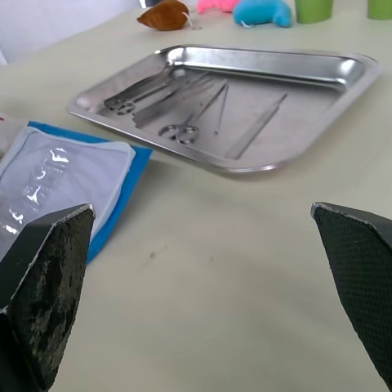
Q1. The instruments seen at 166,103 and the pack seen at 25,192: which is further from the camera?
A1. the instruments

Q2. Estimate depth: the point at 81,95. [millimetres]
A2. 390 mm

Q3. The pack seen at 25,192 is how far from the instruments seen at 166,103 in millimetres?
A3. 194 mm

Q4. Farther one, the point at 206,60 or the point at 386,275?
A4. the point at 206,60

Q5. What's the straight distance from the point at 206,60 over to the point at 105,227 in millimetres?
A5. 311 mm

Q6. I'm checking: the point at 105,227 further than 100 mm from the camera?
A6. yes

